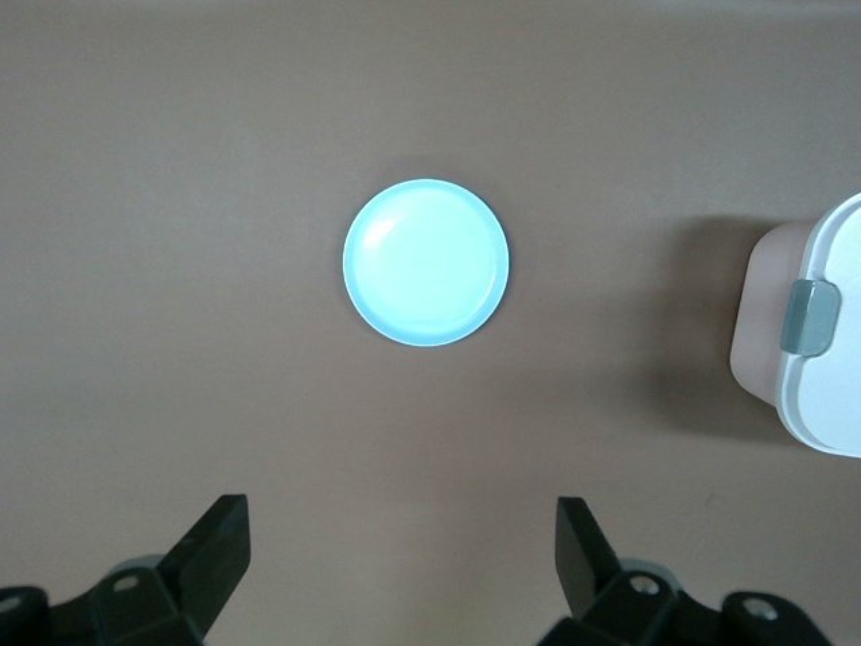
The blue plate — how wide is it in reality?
Roughly 7.2 inches.
